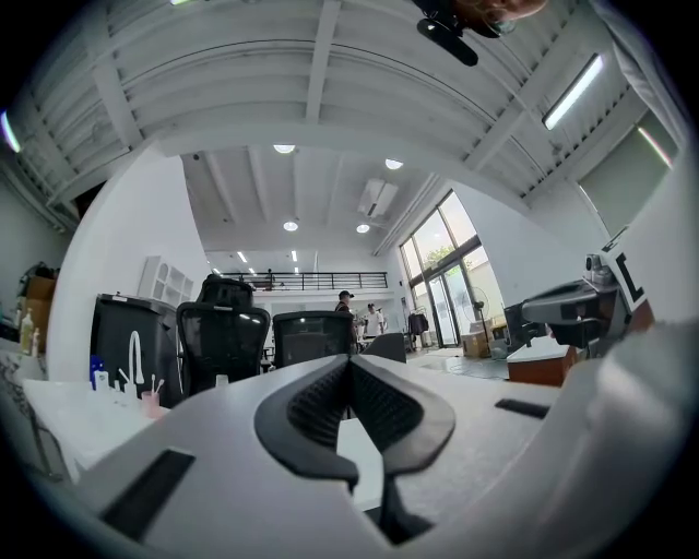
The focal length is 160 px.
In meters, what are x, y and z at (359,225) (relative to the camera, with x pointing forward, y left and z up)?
(6.833, -0.578, 2.191)

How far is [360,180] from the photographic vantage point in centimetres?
509.3

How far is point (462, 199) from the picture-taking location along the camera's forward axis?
361.0 centimetres

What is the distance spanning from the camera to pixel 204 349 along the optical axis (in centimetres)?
66.2

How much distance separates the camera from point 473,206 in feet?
10.875

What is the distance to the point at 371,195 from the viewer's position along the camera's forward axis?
16.643 ft

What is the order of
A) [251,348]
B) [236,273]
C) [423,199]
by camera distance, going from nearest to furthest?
[251,348] → [423,199] → [236,273]

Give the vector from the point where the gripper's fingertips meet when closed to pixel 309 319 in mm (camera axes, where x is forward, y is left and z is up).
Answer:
(805, 219, -195)

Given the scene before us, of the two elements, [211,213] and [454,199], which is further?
[211,213]

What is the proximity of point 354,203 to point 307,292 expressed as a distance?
3795mm

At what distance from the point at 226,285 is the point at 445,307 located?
18.166 ft

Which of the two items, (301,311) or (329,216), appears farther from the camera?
(329,216)

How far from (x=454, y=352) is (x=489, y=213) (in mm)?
3530

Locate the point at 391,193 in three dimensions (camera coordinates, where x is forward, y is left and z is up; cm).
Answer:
(503.3, -150.7, 276.5)

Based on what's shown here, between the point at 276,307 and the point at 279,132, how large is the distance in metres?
5.463

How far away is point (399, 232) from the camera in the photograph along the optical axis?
620.1 cm

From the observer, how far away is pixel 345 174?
15.838 feet

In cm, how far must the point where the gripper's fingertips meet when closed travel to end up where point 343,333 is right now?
93.7

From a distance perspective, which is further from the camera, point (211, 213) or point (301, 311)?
point (211, 213)

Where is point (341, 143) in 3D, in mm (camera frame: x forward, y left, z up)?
(1190, 43, 1152)

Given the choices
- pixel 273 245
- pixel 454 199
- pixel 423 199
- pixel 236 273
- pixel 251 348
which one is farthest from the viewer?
pixel 273 245

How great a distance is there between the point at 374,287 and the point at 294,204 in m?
4.648

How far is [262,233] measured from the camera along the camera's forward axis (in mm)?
5983

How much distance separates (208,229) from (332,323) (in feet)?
23.459

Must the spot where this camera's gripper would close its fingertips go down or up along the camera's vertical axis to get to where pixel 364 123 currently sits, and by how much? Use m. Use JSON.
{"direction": "up", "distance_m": 1.451}

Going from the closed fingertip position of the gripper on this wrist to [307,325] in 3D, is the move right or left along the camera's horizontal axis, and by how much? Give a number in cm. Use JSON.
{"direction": "left", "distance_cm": 23.4}

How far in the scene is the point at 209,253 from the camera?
5.326 m
